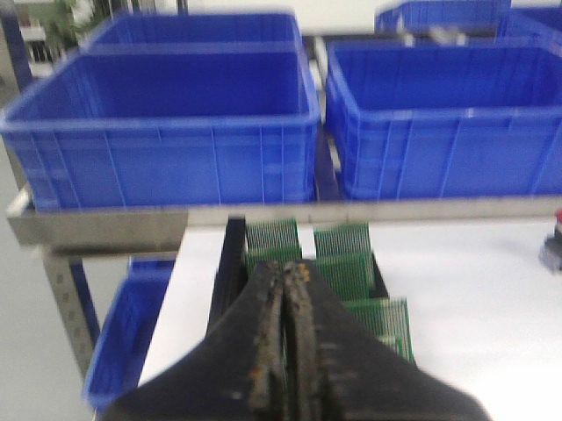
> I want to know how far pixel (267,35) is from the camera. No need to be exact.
approximately 1094 mm
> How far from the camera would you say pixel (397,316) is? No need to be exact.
approximately 359 mm
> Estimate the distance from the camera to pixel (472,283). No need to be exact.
approximately 532 mm
